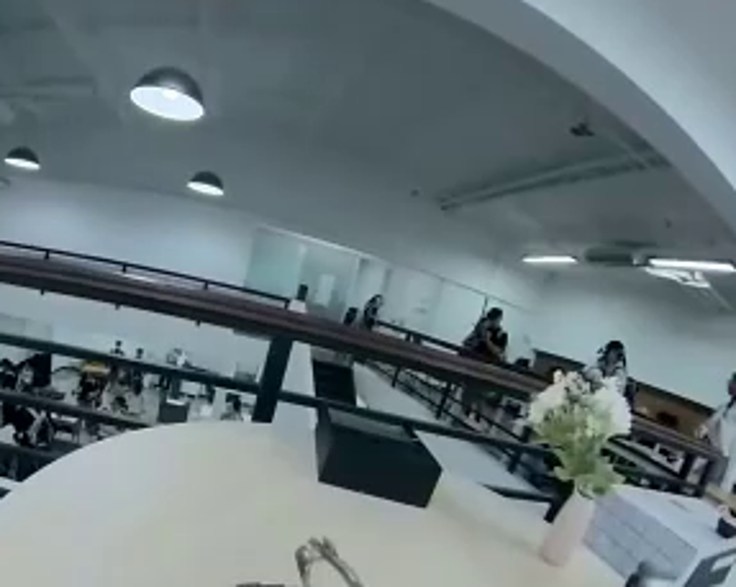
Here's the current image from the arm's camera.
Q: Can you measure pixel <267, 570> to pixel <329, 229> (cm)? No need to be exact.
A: About 641 cm.
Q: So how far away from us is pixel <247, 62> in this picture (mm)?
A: Maybe 4078 mm.
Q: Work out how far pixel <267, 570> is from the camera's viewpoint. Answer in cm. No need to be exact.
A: 33 cm, roughly.
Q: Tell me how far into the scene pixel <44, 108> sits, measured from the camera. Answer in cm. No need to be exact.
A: Around 462 cm.
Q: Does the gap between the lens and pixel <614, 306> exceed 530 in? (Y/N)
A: N
